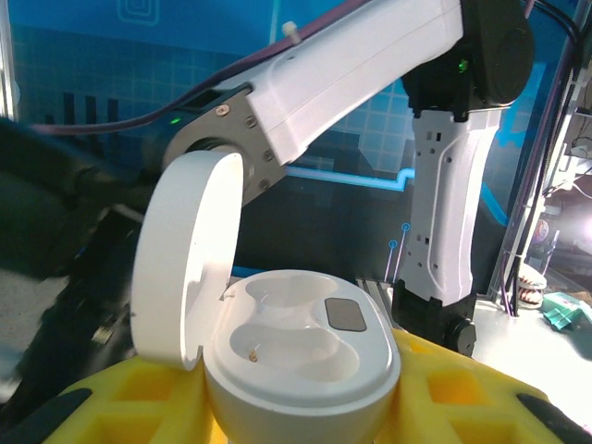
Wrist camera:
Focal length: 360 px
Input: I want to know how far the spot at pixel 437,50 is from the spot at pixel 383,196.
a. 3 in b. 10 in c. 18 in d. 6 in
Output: c
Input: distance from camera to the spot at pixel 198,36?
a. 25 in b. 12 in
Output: a
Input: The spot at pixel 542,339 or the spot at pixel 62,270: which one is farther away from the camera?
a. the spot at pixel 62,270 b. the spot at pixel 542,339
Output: b
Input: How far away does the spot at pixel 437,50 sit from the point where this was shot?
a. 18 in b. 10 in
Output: b
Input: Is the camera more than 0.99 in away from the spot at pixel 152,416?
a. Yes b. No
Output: a
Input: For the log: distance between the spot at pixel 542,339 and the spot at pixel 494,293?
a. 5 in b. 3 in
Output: a
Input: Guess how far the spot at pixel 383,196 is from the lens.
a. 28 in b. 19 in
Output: a
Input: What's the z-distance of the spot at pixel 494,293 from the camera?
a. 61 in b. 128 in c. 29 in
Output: c
